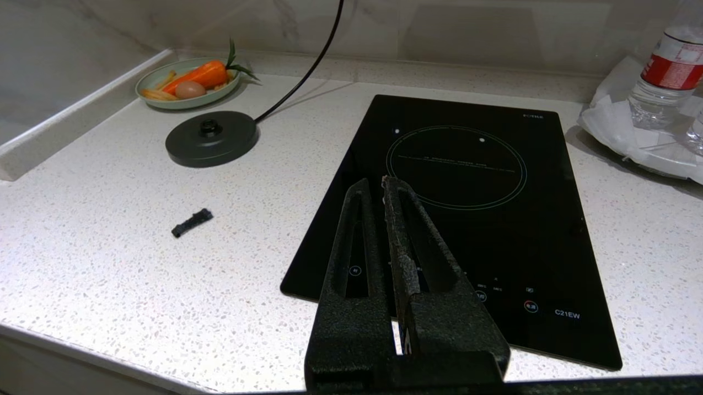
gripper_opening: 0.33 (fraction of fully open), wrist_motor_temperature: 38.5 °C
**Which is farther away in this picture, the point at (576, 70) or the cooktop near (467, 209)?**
The point at (576, 70)

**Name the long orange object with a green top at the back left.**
It is a carrot.

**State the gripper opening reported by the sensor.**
The gripper opening is 0.33 of fully open.

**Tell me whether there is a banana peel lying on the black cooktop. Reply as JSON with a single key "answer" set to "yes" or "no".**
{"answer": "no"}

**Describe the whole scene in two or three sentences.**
A black gripper reaches over a white speckled counter with a flat black cooktop on it. Toward the back left are a plate of food that includes a carrot and a round dark base with a cord. At the right edge, a clear bottle with a red and white label stands on a crumpled white covering.

